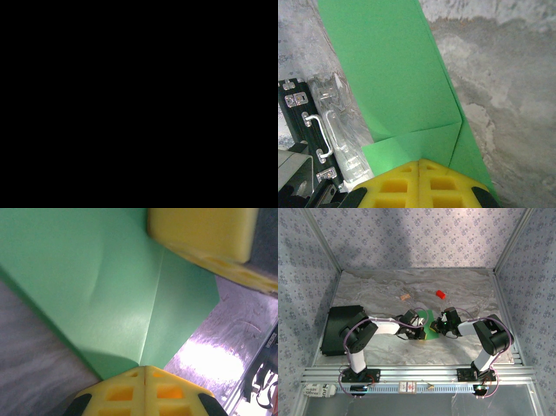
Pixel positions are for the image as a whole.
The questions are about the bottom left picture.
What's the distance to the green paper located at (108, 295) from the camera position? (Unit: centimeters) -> Around 7 centimeters
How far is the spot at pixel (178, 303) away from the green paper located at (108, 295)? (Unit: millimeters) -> Around 48 millimeters
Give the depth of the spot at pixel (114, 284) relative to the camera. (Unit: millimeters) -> Around 66 millimeters
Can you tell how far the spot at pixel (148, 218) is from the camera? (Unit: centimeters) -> Around 7 centimeters
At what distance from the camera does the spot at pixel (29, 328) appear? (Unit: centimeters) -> Around 5 centimeters
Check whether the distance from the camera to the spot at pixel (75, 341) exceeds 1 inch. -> Yes
